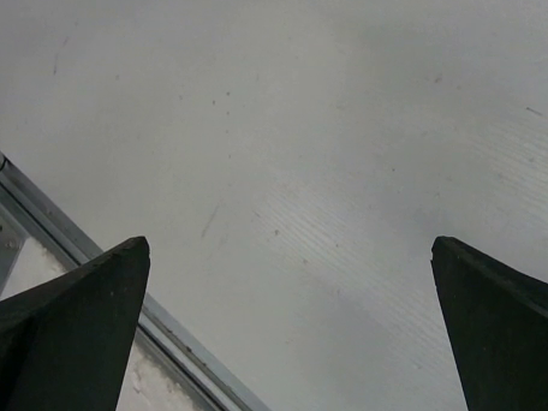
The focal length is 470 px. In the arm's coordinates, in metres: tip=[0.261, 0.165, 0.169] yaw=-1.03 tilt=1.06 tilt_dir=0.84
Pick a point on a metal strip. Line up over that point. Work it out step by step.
Metal strip: at (231, 405)
Spot straight below the gripper: (419, 246)
Gap right in the picture ≈ -0.151 m
Gap up in the picture ≈ -0.122 m
Picture right, in the arm's axes = (cos(yaw), sin(yaw)) = (cos(-1.03), sin(-1.03)) = (0.515, -0.857)
Picture up, in the arm's axes = (-sin(yaw), cos(yaw)) = (0.857, 0.515)
Move = gap right × picture right + gap up × picture up = -0.151 × (0.515, -0.857) + (-0.122) × (0.857, 0.515) = (-0.182, 0.067) m
Target = tip + move = (0.261, 0.165) + (-0.182, 0.067) = (0.079, 0.232) m
Distance to move = √((-0.182)² + 0.067²) = 0.194 m
Lined up before moving (within 0.02 m)? 0.194 ≥ 0.02, so no
